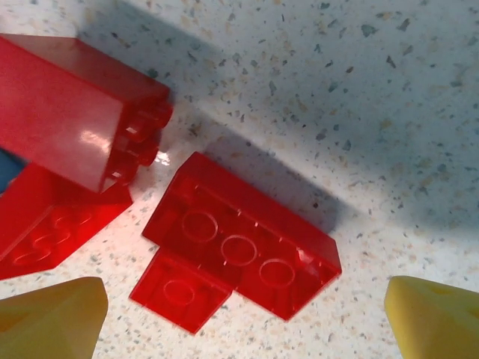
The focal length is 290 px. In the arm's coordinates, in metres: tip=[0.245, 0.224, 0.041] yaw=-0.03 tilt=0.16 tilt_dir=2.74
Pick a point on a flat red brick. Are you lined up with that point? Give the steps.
Flat red brick: pixel (239, 250)
Going straight down, the gripper lands at: (249, 266)
Offset right in the picture ≈ -0.004 m
Offset up in the picture ≈ 0.007 m
Picture right, in the arm's axes = (cos(yaw), sin(yaw)) = (cos(-0.03), sin(-0.03)) = (1.000, -0.030)
Picture up, in the arm's axes = (-sin(yaw), cos(yaw)) = (0.030, 1.000)
Move = offset right * picture right + offset up * picture up = -0.004 * (1.000, -0.030) + 0.007 * (0.030, 1.000) = (-0.004, 0.007) m
Goal = tip + move = (0.245, 0.224) + (-0.004, 0.007) = (0.241, 0.231) m
Length of the move = sqrt((-0.004)^2 + 0.007^2) = 0.008 m
Lined up (within 0.02 m)? 0.008 < 0.02, so yes
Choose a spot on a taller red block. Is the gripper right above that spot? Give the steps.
Taller red block: pixel (75, 127)
Going straight down, the gripper lands at: (249, 266)
Offset right in the picture ≈ -0.048 m
Offset up in the picture ≈ 0.052 m
Picture right, in the arm's axes = (cos(yaw), sin(yaw)) = (cos(-0.03), sin(-0.03)) = (1.000, -0.030)
Picture up, in the arm's axes = (-sin(yaw), cos(yaw)) = (0.030, 1.000)
Move = offset right * picture right + offset up * picture up = -0.048 * (1.000, -0.030) + 0.052 * (0.030, 1.000) = (-0.046, 0.053) m
Goal = tip + move = (0.245, 0.224) + (-0.046, 0.053) = (0.199, 0.277) m
Length of the move = sqrt((-0.046)^2 + 0.053^2) = 0.070 m
Lined up (within 0.02 m)? 0.070 >= 0.02, so no
